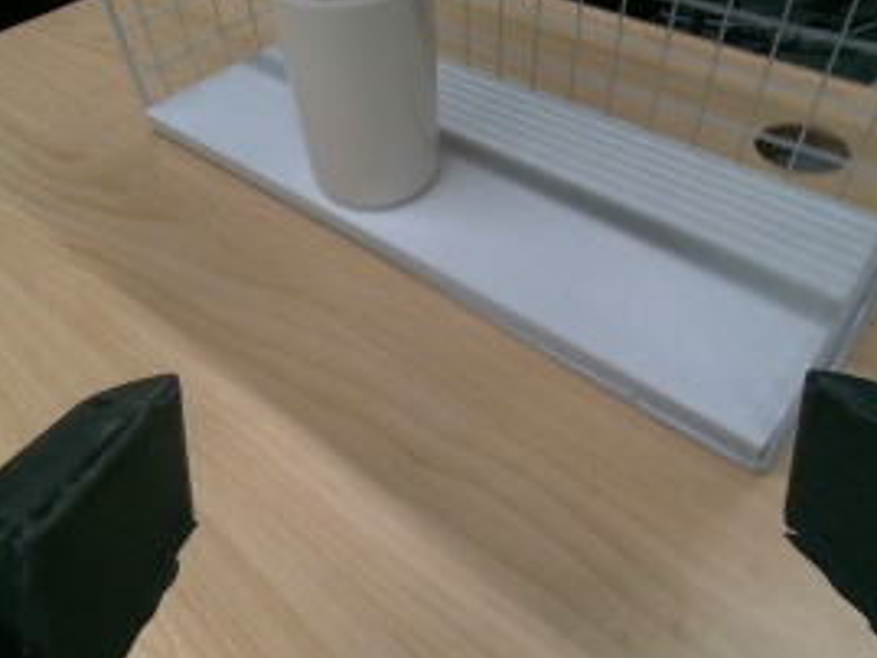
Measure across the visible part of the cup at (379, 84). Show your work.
Actual size ≈ 6.2 cm
Edge pixels: (291, 87), (435, 83)
Size in the image = √((435 − 291)² + (87 − 83)²) = 144 px
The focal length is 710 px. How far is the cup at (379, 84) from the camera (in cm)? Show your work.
Distance = focal length × actual size / size in the image = 710 × 6.2 / 144 = 30.6 cm
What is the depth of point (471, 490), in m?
0.26
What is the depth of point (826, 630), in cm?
22.3
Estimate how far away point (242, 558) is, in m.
0.25
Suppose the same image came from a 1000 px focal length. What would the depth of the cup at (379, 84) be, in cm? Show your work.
Distance = focal length × actual size / size in the image = 1000 × 6.2 / 144 = 43.1 cm
